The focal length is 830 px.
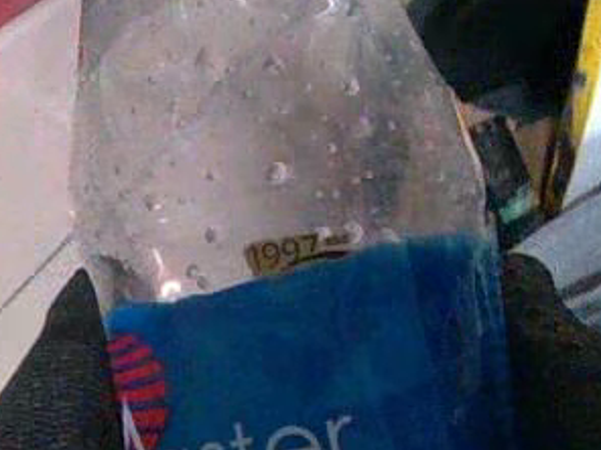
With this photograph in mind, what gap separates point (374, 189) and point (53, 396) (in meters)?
0.035

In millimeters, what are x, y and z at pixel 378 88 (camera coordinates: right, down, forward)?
(8, -14, 86)

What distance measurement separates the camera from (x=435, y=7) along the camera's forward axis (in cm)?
38.9

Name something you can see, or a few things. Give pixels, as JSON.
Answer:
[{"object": "clear water bottle", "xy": [291, 284]}]

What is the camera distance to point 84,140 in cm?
8.8

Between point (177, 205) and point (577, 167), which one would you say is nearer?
point (177, 205)

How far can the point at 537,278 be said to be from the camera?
0.303 ft

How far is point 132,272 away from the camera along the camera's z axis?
77 millimetres

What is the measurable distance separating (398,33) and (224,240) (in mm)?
34

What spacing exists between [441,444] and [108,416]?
0.030 meters

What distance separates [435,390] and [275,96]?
0.106 ft

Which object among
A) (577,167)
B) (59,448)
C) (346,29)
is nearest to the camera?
(59,448)

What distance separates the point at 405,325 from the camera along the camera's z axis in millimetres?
73

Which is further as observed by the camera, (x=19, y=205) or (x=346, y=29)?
(x=19, y=205)

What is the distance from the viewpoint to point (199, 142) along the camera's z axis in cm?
8.1

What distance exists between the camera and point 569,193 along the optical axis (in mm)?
480

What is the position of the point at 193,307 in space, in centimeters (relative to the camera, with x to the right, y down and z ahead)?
(-1.0, 0.7, 7.2)

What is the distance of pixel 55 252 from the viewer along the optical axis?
61.2 cm
